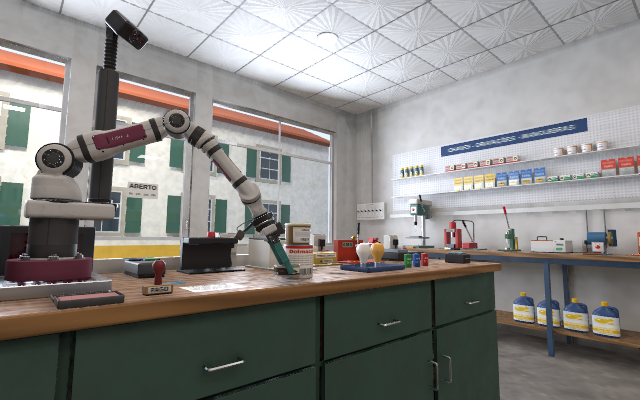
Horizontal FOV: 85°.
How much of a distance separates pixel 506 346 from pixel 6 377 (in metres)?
3.791

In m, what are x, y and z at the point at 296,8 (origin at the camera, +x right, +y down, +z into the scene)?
(-0.213, -1.733, 3.184)

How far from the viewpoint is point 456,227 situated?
4.500m

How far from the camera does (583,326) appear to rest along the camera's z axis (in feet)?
9.962

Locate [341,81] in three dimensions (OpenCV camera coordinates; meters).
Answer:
(0.287, -1.582, 4.698)

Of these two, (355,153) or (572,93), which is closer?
(572,93)

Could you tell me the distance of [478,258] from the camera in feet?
11.934

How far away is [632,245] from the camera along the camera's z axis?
10.576 ft

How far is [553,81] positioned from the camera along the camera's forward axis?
12.473ft

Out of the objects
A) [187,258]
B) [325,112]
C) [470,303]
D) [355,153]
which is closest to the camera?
[187,258]

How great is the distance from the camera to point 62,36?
330.0 cm

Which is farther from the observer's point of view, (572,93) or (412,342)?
(572,93)

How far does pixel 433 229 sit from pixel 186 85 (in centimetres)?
358.2

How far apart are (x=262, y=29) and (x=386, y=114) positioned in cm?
257.7

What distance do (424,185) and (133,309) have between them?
4.569m

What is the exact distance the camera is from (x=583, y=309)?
305.9 cm

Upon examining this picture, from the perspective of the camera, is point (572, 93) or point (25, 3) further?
point (572, 93)

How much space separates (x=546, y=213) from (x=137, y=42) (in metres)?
4.065

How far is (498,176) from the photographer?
13.434 ft

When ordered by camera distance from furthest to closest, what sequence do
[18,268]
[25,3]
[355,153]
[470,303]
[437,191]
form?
[355,153] → [437,191] → [25,3] → [470,303] → [18,268]

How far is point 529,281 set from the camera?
383.1 centimetres

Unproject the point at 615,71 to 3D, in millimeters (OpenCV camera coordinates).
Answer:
(2864, -1245, 3410)

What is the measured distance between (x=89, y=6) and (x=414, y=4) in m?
2.924
